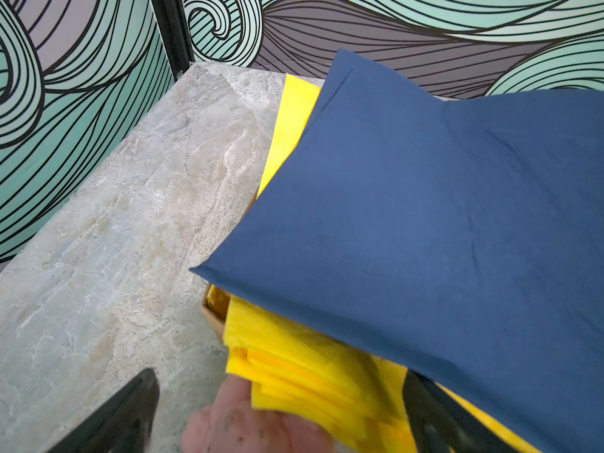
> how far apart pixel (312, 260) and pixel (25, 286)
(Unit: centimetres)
roughly 20.6 cm
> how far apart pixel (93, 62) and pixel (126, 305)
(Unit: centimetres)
roughly 26.8 cm
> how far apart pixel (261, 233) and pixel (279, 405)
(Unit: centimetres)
roughly 7.2 cm
